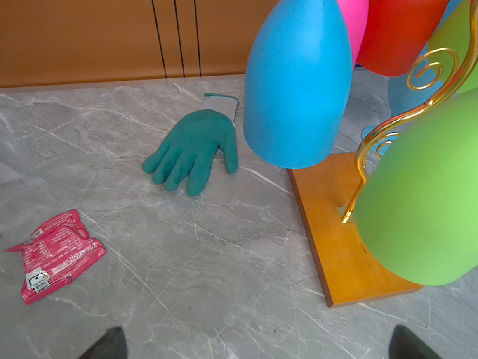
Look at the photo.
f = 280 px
Operator: Is the x-value of the pink packet @ (61, 251) larger than that of the teal glove in the image?
Robot: no
Operator: Shifting the gripper to the camera's left: is that moving closer to the teal glove?
Robot: yes
